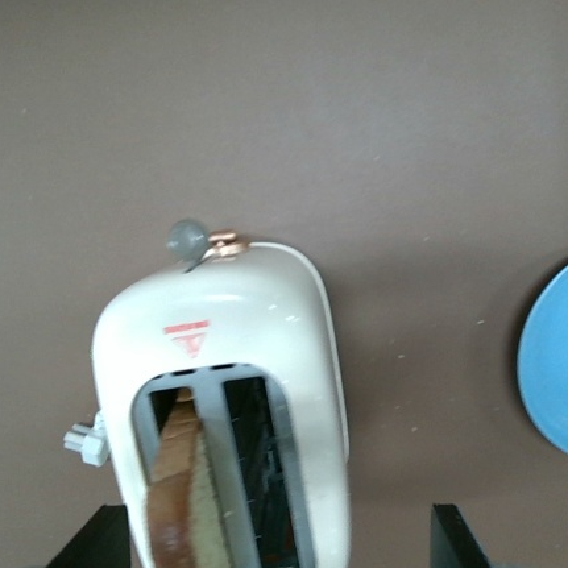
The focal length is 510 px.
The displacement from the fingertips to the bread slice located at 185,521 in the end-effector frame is 2 inches left, 1 inch down and 3 inches forward.
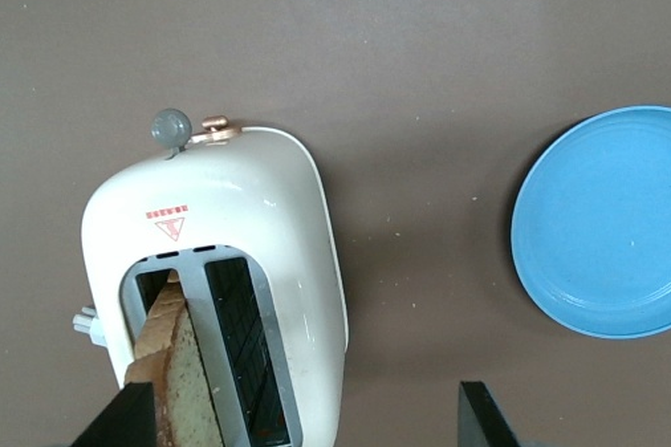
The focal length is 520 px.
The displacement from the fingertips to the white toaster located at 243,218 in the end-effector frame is 2 inches left, 2 inches up and 5 inches forward.
